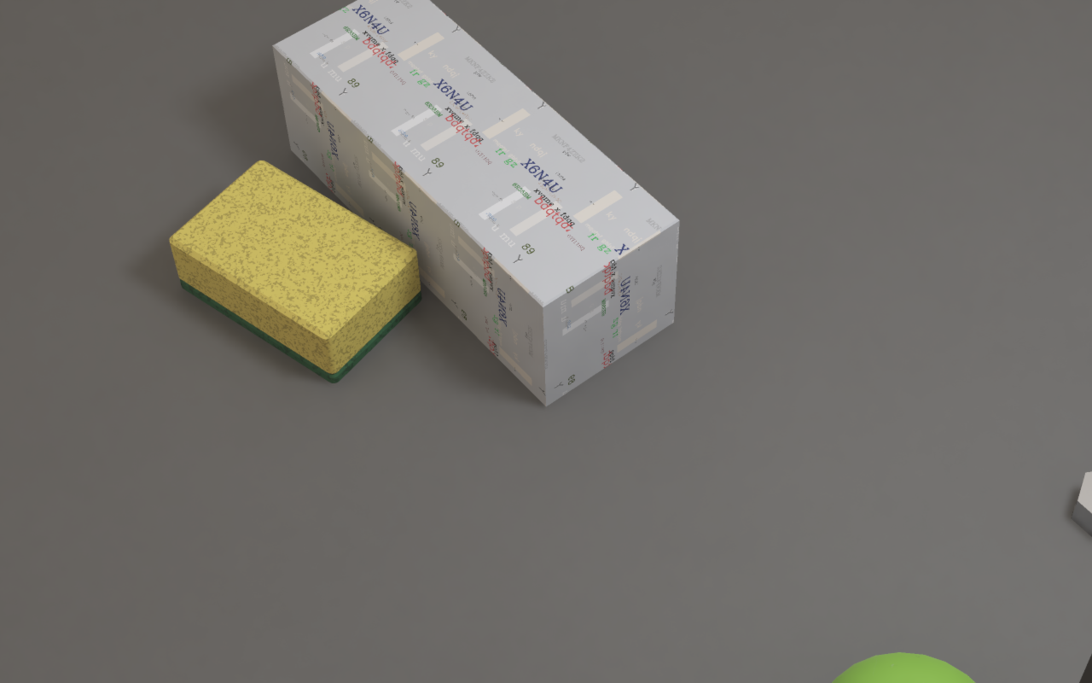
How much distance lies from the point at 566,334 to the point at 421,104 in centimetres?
12.7

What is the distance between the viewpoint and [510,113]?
2.727 feet

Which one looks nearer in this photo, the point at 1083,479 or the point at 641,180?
the point at 1083,479

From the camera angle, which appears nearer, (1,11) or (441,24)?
(441,24)

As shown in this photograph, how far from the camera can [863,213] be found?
88.5 centimetres

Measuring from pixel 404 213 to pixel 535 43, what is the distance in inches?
6.46

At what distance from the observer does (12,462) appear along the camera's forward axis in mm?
808

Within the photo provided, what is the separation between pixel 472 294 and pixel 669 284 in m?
0.085

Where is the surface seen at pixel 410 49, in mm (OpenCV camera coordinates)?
(-61, -132, 857)

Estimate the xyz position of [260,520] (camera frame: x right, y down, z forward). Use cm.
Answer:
(-11.8, 7.4, 78.8)

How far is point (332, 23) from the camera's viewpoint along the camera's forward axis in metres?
0.868

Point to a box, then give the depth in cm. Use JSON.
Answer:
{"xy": [481, 189], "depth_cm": 80.4}

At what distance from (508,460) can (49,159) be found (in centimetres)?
28.5

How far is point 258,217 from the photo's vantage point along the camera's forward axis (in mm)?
845

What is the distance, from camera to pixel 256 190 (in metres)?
0.854

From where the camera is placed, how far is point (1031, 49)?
0.949 m

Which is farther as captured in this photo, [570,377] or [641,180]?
[641,180]

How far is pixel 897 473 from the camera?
79.7 centimetres
